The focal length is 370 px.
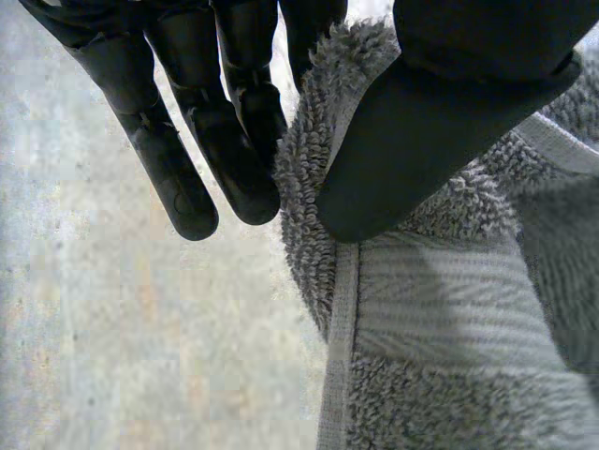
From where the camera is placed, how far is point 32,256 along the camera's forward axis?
0.57 metres

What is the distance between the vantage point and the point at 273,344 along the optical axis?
542 mm

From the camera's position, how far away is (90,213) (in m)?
0.60

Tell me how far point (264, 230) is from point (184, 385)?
260 millimetres

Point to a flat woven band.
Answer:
[440, 310]

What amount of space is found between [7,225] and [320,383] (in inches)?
21.85

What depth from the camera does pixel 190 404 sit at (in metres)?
0.51

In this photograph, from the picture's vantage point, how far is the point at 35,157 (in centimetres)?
63.6

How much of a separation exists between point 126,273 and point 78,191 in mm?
175

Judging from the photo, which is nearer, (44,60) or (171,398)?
(171,398)

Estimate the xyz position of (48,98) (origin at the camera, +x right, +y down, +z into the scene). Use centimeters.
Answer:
(-47.3, -24.2, 68.3)

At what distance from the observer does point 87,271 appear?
56.7cm

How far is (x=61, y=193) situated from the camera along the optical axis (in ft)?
2.01

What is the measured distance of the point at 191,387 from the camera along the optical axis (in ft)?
1.69

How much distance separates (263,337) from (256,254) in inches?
5.08

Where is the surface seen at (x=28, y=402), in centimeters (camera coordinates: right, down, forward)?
(-37.1, 23.8, 49.7)

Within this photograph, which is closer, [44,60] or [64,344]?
[64,344]
